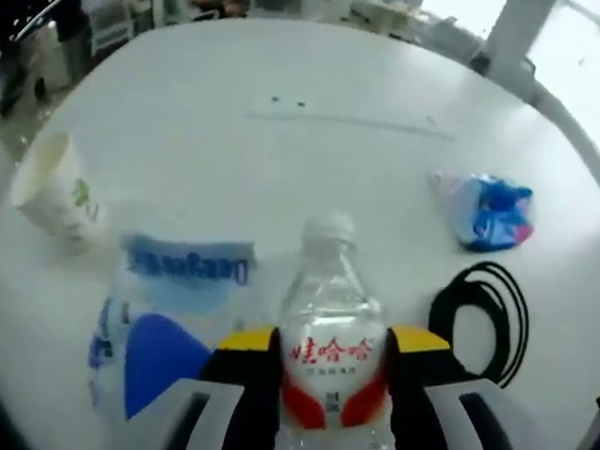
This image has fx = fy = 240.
From the viewpoint of this photo, the round white table at (298, 129) is 9in away.
Comparing the tissue pack at (172, 300) with the blue snack packet at (492, 210), the object at greater depth is the blue snack packet.
The blue snack packet at (492, 210) lies at a distance from the round white table at (298, 129) of about 9in.
Point (217, 189) has a depth from the camera of 7in.
Of point (170, 88) and point (432, 315), the one in front from the camera's view is point (432, 315).
The distance from the camera to point (351, 40) is 19in.
